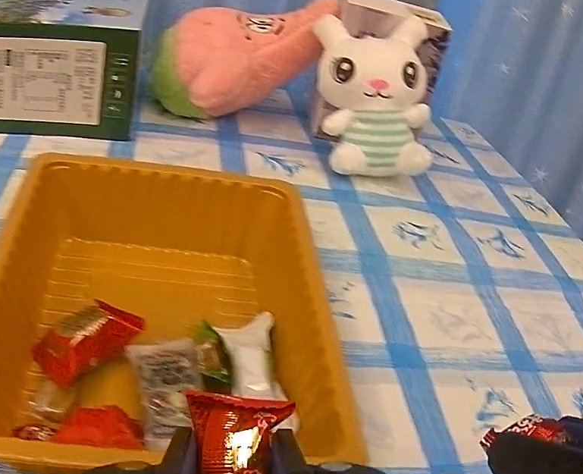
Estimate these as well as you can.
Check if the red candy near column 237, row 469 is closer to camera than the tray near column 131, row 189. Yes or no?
yes
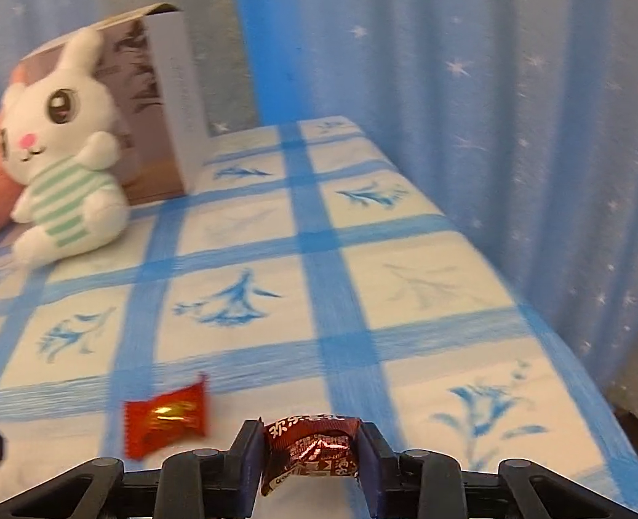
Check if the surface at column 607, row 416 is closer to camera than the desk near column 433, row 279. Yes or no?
yes
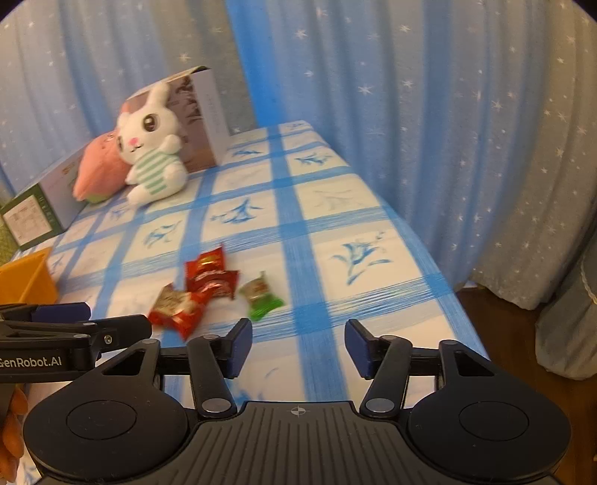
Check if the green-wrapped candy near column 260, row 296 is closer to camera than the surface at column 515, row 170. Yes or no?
yes
